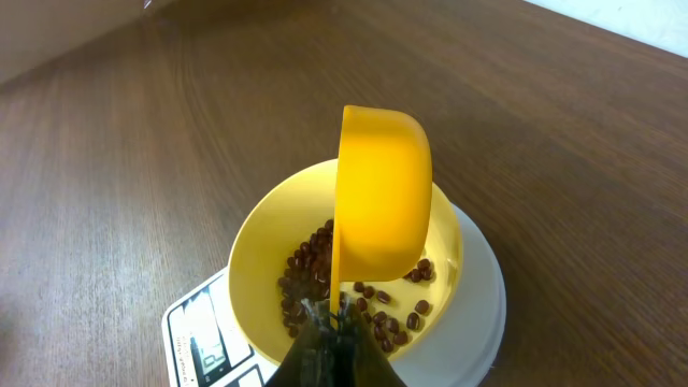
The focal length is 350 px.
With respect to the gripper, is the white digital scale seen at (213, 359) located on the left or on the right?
left
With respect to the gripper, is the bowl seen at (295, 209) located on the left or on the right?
left
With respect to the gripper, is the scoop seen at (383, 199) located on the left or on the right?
right
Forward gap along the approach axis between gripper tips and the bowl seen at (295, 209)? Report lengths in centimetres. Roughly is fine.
around 12 cm
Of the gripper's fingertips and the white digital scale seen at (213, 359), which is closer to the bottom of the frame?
the white digital scale seen at (213, 359)
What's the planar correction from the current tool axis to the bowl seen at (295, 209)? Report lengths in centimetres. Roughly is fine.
left: 3 cm, down: 3 cm
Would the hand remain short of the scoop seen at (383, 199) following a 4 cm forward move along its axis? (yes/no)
no
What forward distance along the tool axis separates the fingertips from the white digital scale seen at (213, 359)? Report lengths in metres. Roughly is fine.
around 0.09 m
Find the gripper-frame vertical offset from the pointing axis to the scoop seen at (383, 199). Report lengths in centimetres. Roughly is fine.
up: 3 cm
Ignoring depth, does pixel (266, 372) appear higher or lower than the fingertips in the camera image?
lower
